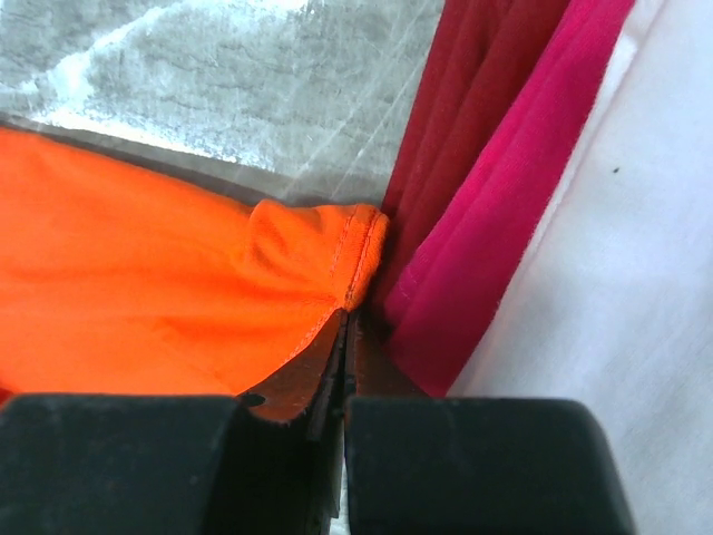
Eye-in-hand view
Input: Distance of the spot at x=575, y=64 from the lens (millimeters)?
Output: 92
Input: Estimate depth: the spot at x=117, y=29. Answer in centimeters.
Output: 13.4
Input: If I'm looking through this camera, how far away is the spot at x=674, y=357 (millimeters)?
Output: 81
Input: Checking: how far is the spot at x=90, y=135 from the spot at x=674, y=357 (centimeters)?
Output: 17.9
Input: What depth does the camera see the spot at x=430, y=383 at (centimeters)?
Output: 13.1
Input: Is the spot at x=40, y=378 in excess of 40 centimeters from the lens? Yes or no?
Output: No.
